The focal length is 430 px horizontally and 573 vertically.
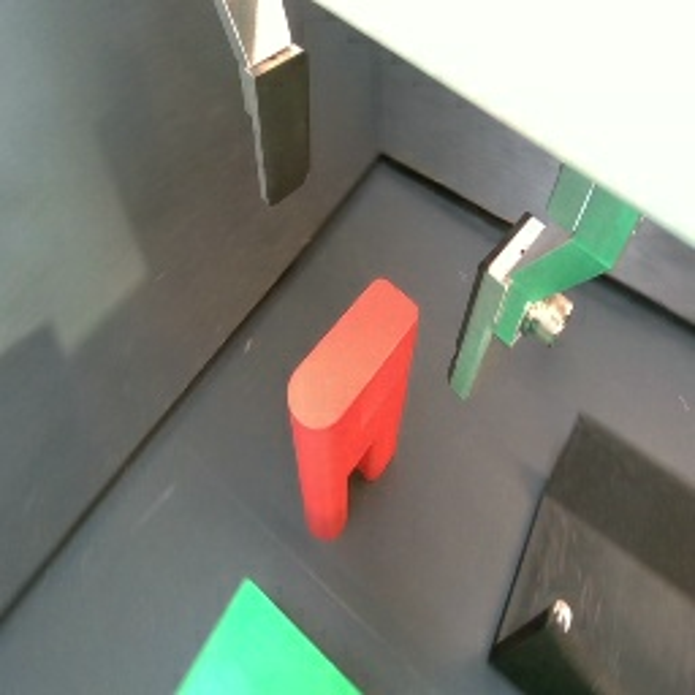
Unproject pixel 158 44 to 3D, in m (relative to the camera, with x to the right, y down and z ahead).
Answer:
(-0.113, -0.143, 0.263)

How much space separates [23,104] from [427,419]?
26.2 centimetres

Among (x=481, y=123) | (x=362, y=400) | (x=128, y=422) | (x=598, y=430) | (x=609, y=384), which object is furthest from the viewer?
(x=481, y=123)

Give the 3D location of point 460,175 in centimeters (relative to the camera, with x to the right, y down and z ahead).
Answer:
(10.0, -10.9, 35.1)

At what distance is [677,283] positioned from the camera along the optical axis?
293mm

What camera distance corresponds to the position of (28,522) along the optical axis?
22.1 centimetres

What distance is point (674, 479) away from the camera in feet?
0.699

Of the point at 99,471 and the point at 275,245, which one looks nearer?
the point at 99,471

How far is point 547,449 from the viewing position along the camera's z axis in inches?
10.28

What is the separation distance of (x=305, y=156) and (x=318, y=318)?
143 millimetres

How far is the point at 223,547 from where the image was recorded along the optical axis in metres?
0.237

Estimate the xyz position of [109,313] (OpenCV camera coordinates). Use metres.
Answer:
(-0.134, -0.016, 0.246)

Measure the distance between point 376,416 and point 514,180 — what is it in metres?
0.223

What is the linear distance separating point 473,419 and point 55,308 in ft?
0.816

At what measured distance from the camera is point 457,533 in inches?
9.41

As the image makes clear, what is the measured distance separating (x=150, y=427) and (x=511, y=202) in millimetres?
291

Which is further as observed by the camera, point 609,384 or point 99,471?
point 609,384

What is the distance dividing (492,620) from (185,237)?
245 mm

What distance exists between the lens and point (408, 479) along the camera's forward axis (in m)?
0.253

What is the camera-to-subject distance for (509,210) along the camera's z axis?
0.337m

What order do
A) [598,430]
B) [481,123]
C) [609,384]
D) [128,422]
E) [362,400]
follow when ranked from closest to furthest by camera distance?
1. [362,400]
2. [598,430]
3. [128,422]
4. [609,384]
5. [481,123]

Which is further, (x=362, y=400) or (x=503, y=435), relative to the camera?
(x=503, y=435)

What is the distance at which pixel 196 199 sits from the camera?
0.911 ft
